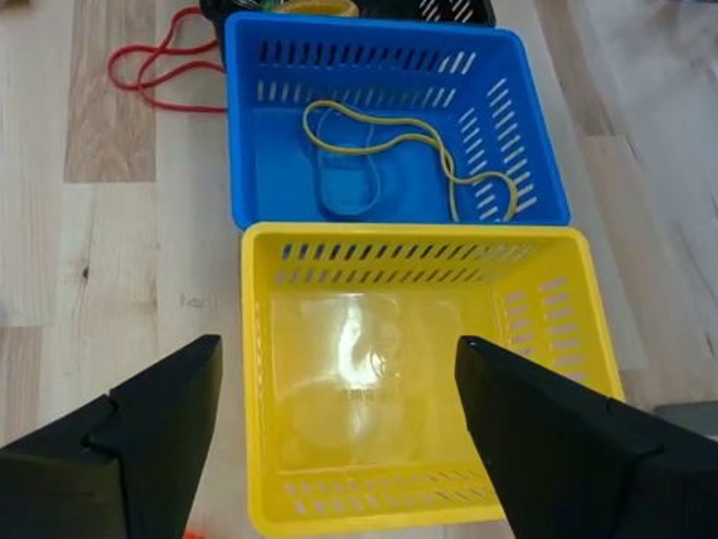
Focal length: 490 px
Query: Which is nearer the gripper: the yellow basket located at (415, 256), or the blue basket located at (376, 54)?
Result: the yellow basket
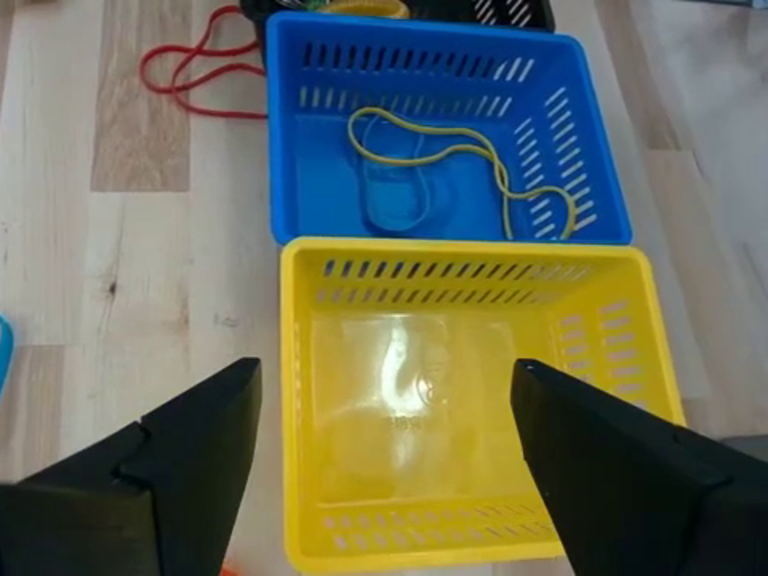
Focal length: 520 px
Query: Which is nearer the gripper: the yellow basket located at (468, 399), or the blue basket located at (442, 136)?
Result: the yellow basket
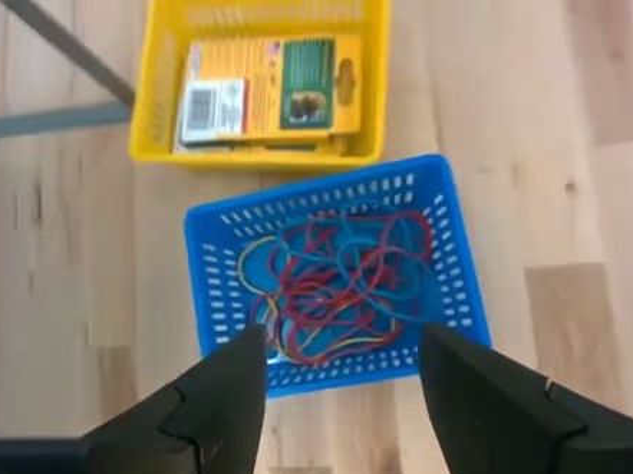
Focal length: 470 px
Query: Which is nearer the gripper: the blue basket located at (214, 310), or the crayon box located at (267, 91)?
Result: the blue basket
